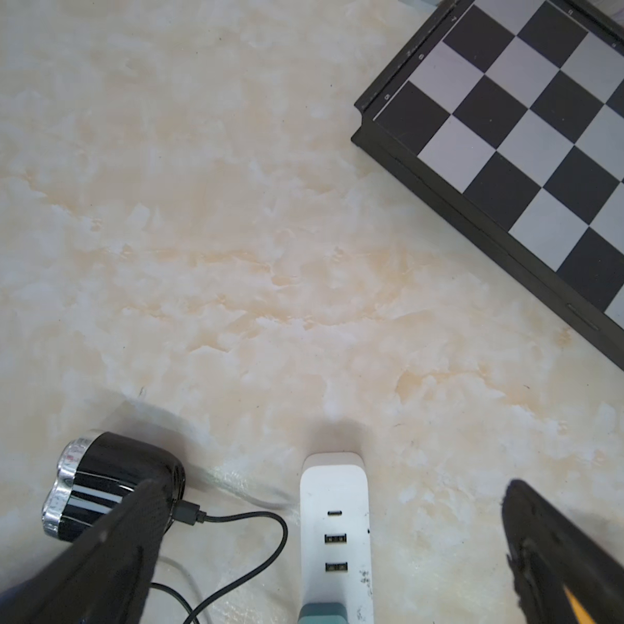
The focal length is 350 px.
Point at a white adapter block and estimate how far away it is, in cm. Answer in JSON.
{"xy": [337, 579], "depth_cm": 19.6}
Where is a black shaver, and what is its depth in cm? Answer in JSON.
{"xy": [105, 462], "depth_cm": 19.9}
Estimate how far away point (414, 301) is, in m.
0.24
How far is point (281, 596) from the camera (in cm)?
21.7
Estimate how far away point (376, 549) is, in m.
0.22
